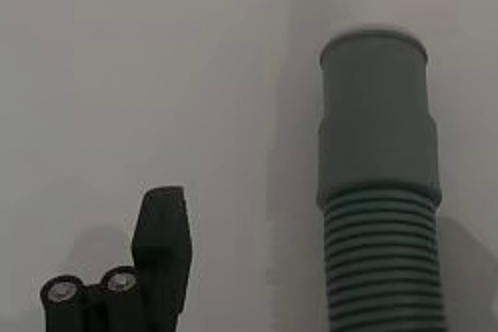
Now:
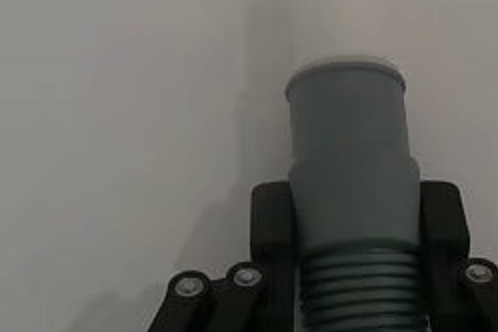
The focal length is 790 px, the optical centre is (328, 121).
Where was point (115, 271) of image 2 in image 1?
hidden
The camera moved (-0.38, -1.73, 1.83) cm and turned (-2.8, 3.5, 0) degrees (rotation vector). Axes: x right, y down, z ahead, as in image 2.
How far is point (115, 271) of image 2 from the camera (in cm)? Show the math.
Same point in image 1: hidden, so can't triangulate
Depth by eye ≈ 15.7 cm
